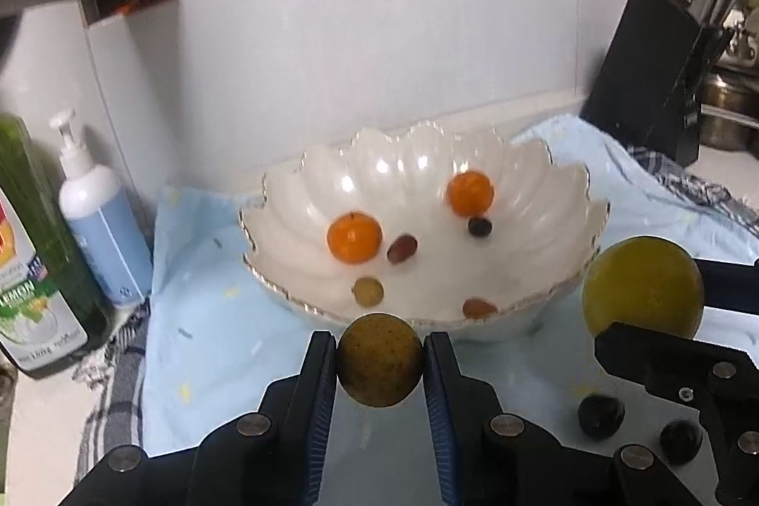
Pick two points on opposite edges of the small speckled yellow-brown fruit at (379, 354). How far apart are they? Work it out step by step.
Real span ≈ 2.7 cm
Edge pixels: (377, 408), (382, 313)
Span in pixels = √((382 − 377)² + (408 − 313)²) = 95 px
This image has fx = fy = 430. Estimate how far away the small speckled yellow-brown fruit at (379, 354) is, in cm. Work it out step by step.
Distance from the camera = focal length × real span / span in pixels = 430 × 2.7 / 95 = 12.2 cm
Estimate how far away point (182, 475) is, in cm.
6.7
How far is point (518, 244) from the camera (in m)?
0.356
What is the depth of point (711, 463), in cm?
17.4
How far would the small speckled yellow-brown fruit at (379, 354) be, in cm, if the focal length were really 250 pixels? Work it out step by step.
Distance from the camera = focal length × real span / span in pixels = 250 × 2.7 / 95 = 7.1 cm
